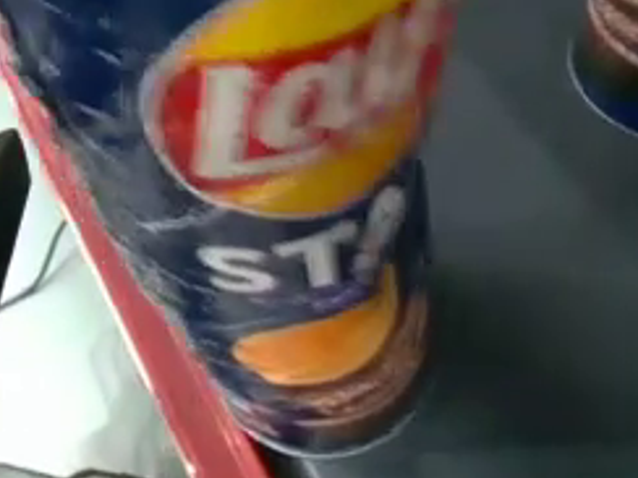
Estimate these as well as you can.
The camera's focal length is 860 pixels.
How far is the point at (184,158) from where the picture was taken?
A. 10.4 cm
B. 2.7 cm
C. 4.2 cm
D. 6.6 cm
A.
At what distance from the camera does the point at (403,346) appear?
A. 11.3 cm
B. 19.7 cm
B.
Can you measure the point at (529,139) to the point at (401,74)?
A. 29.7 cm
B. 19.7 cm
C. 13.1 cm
B.
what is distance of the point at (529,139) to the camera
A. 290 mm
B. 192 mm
A.
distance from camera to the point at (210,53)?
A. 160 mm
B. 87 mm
B.
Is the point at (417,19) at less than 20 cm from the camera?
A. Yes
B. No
A.
